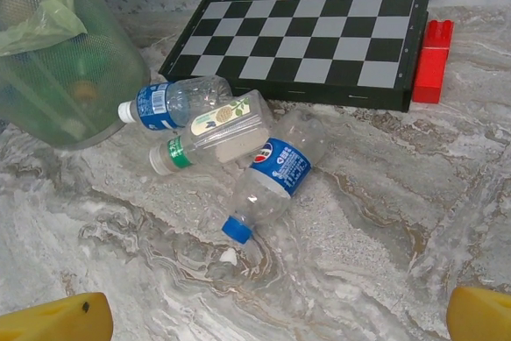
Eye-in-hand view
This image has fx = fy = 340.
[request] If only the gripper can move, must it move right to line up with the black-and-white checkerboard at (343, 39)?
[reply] yes
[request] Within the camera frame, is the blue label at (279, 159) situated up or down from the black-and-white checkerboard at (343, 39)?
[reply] down
